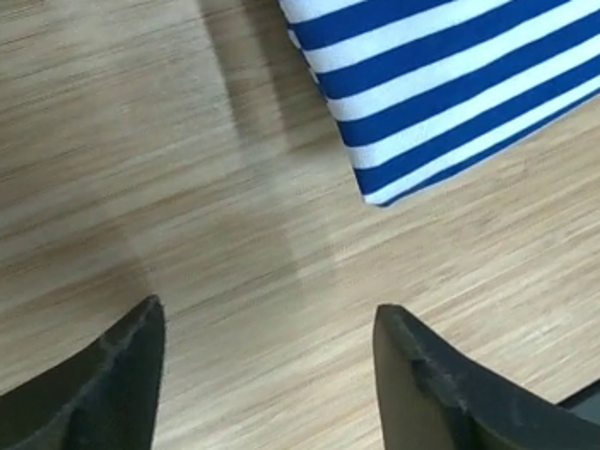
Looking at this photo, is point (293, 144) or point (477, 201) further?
point (477, 201)

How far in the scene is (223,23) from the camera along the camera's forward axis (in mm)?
136

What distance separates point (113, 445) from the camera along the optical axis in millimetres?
102

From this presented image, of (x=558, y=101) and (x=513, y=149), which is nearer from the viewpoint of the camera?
(x=558, y=101)

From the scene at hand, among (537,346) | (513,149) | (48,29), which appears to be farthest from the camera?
(537,346)

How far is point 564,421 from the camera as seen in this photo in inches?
3.23

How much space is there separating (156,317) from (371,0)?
7.7 centimetres

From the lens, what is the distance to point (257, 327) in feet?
0.548

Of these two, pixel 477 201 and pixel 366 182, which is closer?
pixel 366 182

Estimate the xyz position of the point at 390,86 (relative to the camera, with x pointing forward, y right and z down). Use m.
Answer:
(0.132, 0.018, -0.027)

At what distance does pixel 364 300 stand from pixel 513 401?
0.299 ft

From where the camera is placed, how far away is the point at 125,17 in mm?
127

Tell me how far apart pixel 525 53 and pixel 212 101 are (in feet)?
0.219

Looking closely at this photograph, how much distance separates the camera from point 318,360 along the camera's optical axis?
0.591ft

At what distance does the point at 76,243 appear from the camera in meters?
0.138

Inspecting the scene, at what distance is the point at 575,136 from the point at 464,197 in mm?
41

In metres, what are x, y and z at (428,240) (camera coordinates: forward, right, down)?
(0.182, 0.035, 0.004)

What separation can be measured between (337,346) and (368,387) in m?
0.020

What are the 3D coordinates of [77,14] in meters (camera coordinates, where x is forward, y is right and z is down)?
(0.123, -0.041, -0.039)

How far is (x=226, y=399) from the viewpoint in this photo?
0.560 feet

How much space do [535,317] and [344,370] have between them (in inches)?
2.77

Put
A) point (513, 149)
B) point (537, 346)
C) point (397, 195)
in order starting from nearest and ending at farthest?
1. point (397, 195)
2. point (513, 149)
3. point (537, 346)

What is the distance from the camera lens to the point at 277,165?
0.503 ft
